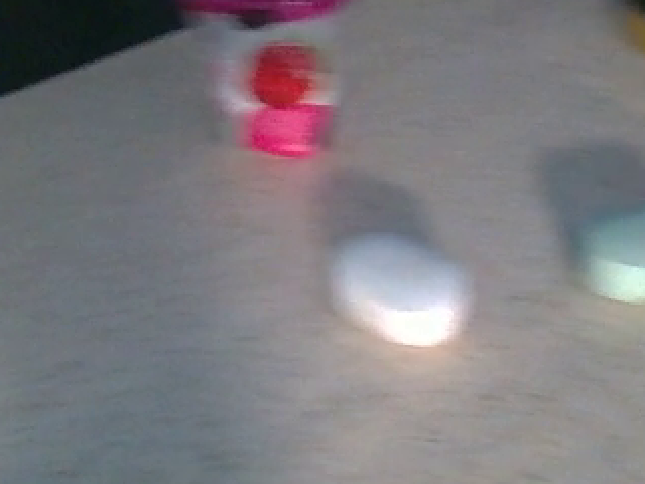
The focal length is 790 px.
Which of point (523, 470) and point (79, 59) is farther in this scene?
point (79, 59)

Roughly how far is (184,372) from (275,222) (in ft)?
0.350

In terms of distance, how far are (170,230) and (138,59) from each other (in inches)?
8.18

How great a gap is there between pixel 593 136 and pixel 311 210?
16.6 centimetres

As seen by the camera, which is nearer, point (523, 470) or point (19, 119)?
point (523, 470)

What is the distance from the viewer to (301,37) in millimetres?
395

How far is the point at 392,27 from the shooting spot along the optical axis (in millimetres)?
575

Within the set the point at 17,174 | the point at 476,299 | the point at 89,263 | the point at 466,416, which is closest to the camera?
the point at 466,416

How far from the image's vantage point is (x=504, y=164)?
43.6 cm

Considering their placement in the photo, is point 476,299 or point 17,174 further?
point 17,174

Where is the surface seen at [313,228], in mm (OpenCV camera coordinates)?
(-5, -6, 403)

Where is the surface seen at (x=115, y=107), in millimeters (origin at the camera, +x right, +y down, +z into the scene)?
(-136, -88, 513)

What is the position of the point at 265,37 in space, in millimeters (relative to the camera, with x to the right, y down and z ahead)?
(-29, -101, 395)

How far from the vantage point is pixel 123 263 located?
390 millimetres

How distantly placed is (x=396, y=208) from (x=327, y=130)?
0.082m

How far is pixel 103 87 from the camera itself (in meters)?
0.537

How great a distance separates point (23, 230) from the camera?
416 mm

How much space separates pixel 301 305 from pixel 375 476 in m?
0.097

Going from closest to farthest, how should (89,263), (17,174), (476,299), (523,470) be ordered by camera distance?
(523,470), (476,299), (89,263), (17,174)

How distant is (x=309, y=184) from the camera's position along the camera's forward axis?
43.3 cm

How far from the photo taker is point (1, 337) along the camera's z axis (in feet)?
1.161

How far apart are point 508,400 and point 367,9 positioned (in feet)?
1.236

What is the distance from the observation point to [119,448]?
0.303 meters
